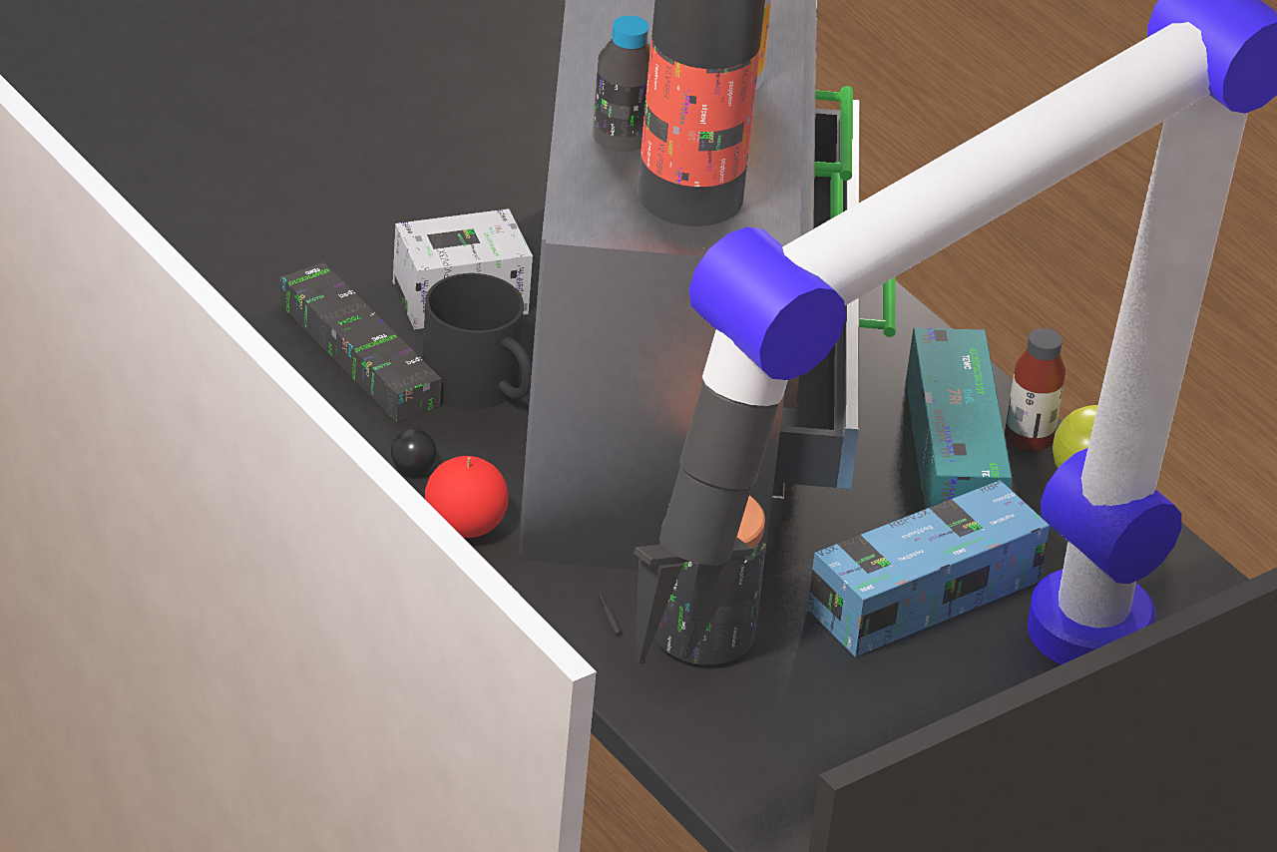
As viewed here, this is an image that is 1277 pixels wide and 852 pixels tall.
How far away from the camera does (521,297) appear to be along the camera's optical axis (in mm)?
3845

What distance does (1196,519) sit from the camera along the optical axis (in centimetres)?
499.3

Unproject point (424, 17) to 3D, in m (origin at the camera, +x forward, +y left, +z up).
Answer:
(4.343, 0.216, 0.412)

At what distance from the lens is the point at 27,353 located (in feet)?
11.987

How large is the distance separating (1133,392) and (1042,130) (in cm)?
32.4

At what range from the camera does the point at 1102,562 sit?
3.558m

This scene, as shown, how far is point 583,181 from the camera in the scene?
3559 millimetres

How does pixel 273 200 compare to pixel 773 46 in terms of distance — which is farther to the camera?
pixel 273 200

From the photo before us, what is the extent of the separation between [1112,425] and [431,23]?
109.6 cm

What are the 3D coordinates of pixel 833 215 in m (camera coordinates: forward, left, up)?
(3.760, -0.170, 0.184)

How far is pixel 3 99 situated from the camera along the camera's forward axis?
3.534 m

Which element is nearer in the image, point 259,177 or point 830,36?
point 259,177

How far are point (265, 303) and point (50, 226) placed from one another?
1.481ft

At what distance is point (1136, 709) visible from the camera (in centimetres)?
345.8

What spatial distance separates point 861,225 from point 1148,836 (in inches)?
26.43

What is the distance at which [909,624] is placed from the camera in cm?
365.0
